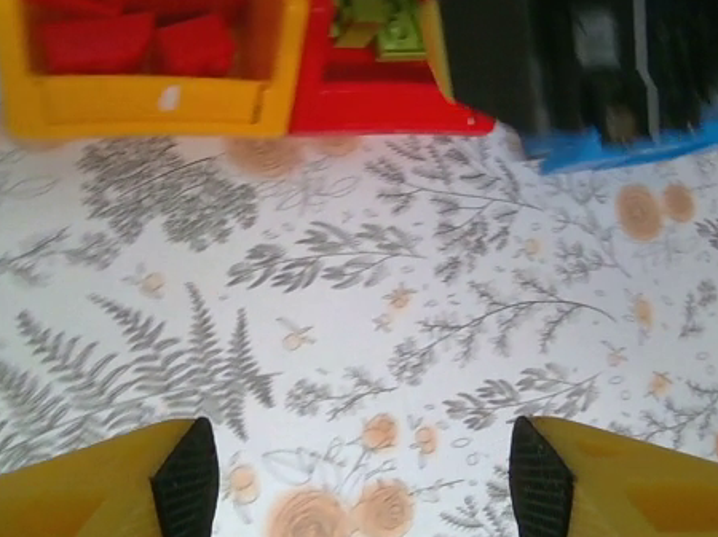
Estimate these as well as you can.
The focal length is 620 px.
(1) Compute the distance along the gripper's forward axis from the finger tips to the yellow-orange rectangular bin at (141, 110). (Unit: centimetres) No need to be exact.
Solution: 19 centimetres
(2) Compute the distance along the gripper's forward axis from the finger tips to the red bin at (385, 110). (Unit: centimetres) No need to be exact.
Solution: 24 centimetres
